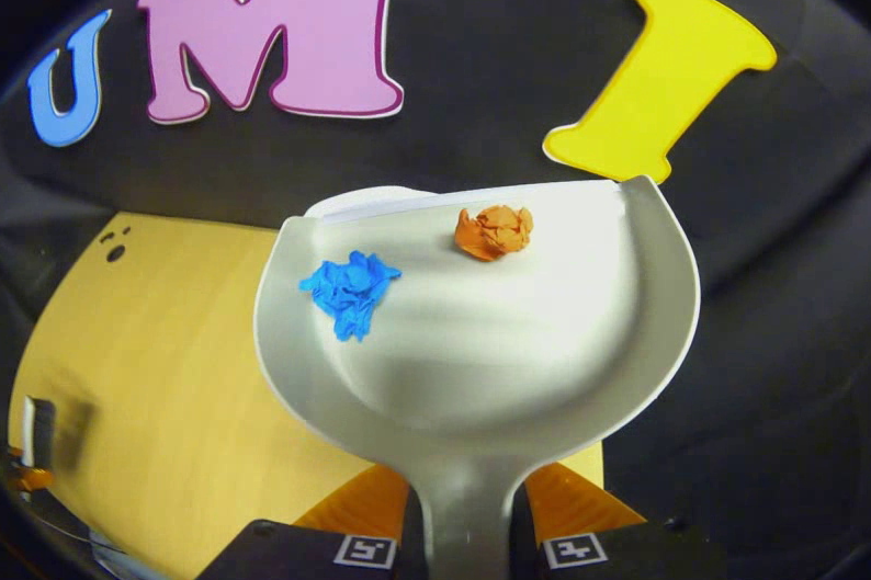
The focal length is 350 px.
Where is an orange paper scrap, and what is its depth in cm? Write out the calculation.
Pixel: (476, 240)
Edges: (455, 232), (529, 232)
Apparent span = 529 - 455 = 74 px
Real span ≈ 3.4 cm
Depth = focal length × real span / apparent span = 350 × 3.4 / 74 = 16.1 cm
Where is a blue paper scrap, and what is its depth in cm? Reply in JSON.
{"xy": [349, 284], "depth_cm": 16.0}
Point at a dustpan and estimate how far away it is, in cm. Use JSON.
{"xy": [524, 347], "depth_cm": 14.5}
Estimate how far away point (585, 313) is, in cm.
14.7
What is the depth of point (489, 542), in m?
0.08
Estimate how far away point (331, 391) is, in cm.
13.4
